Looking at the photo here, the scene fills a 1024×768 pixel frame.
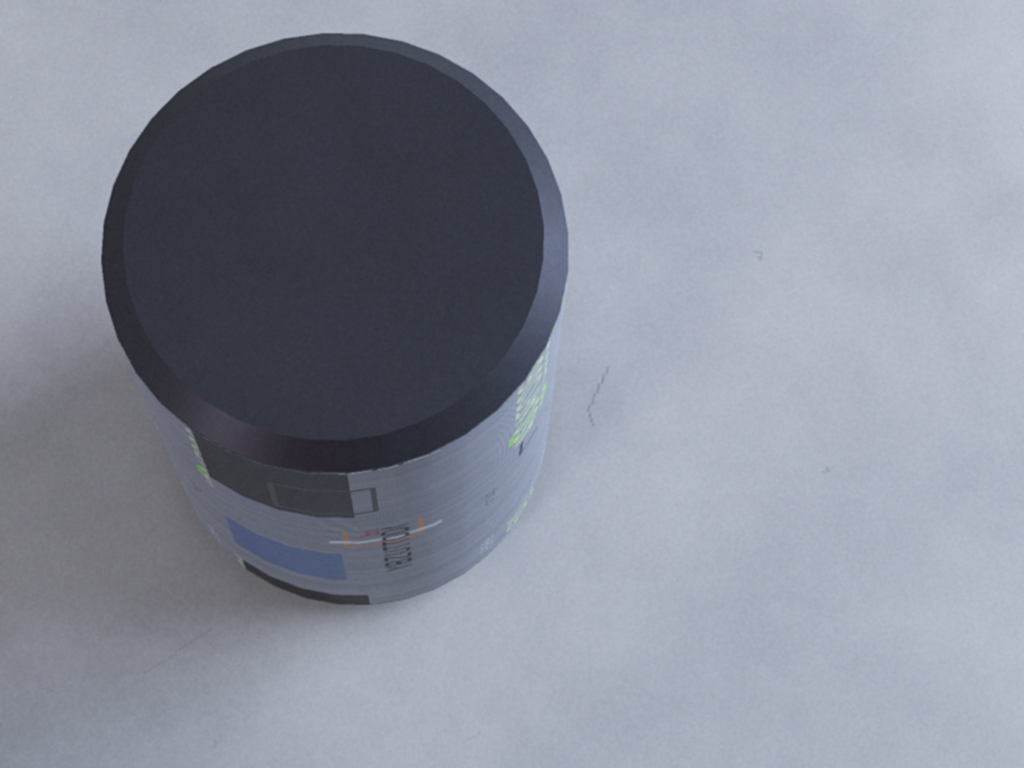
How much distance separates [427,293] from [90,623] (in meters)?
0.132

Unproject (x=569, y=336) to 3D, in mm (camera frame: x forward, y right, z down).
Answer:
(492, 12, -10)

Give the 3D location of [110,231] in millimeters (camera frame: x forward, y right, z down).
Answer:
(382, -63, -24)

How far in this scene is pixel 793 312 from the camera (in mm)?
494

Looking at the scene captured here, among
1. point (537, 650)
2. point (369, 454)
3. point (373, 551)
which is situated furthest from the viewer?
point (537, 650)

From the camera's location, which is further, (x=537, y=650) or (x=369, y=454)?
(x=537, y=650)

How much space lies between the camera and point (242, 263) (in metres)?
0.378

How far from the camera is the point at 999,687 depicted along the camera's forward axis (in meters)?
0.473

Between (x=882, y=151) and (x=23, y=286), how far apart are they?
0.179 meters

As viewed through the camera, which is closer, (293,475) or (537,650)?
(293,475)

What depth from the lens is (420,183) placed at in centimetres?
38.3

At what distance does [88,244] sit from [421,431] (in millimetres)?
147

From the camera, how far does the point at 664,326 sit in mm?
493

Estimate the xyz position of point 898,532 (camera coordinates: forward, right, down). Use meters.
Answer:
(0.481, 0.077, 0.029)

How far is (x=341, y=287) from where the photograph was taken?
377 millimetres

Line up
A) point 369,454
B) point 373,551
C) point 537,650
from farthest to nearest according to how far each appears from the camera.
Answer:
point 537,650, point 373,551, point 369,454

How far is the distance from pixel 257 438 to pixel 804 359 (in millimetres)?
155

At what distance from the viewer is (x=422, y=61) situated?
0.389 metres

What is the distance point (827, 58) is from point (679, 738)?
147mm

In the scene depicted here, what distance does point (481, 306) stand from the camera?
1.237 feet

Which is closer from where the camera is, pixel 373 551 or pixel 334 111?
pixel 334 111

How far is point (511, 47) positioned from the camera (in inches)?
20.07
